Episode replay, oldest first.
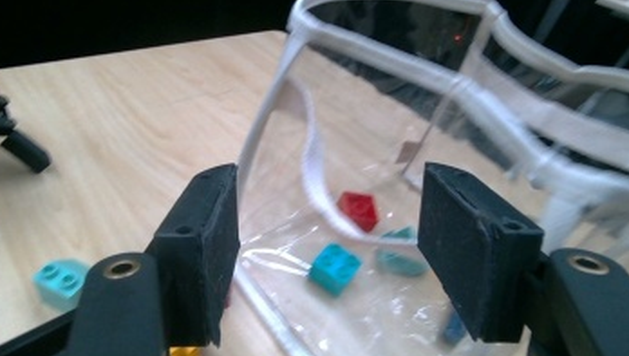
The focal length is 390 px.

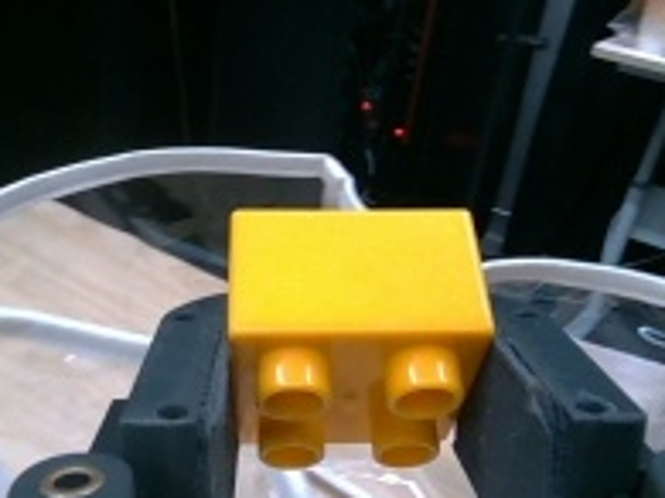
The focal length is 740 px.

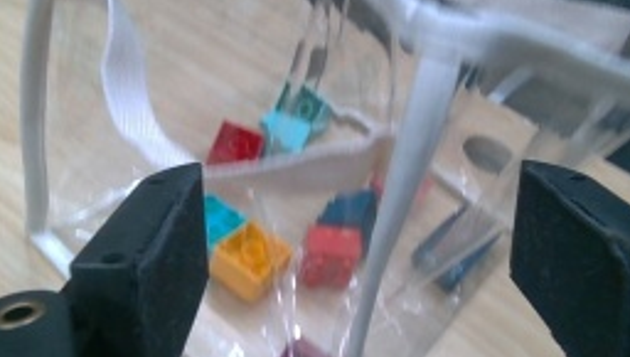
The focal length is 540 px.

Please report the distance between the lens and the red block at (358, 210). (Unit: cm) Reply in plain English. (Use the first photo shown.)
Somewhere near 37.2 cm.
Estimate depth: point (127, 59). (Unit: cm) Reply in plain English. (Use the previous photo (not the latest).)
Around 158.4 cm.
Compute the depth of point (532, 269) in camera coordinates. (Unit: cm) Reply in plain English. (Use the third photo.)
The camera is 9.3 cm from point (532, 269).
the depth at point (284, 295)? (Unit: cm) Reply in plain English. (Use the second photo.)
Looks like 9.1 cm.
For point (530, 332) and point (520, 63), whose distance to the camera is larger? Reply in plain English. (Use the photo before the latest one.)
It would be point (520, 63).
